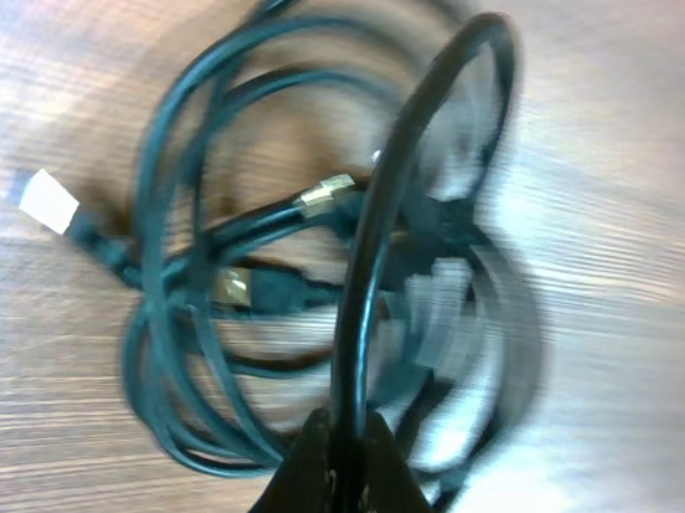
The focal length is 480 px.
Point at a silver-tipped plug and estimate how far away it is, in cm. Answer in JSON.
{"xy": [46, 200], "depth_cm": 13.4}
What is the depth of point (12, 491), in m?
0.159
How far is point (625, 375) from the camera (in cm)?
29.5
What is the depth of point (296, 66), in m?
0.151
